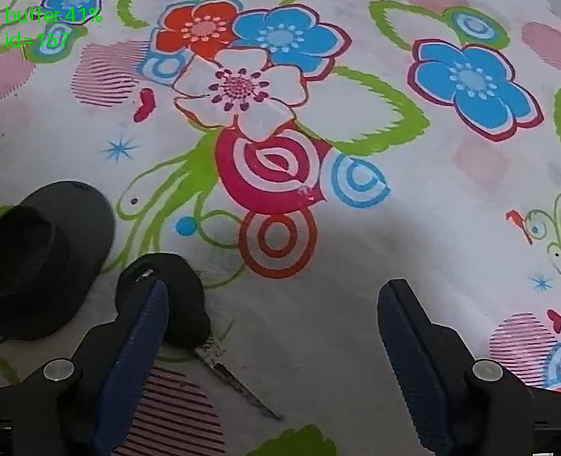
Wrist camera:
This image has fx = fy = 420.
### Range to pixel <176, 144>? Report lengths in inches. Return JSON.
{"value_in": 7.2}

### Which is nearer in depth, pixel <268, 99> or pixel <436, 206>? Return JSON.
{"value": "pixel <436, 206>"}

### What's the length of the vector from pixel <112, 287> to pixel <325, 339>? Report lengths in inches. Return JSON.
{"value_in": 3.1}

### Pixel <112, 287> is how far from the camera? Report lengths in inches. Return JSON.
{"value_in": 5.8}

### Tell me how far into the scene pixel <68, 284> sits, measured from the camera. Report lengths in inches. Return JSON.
{"value_in": 5.5}

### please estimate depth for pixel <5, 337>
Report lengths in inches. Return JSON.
{"value_in": 5.3}

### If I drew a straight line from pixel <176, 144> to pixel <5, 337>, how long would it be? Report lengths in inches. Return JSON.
{"value_in": 4.4}

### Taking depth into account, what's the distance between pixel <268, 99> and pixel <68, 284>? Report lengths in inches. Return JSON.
{"value_in": 4.8}

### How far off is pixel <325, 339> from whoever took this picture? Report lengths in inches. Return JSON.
{"value_in": 5.5}

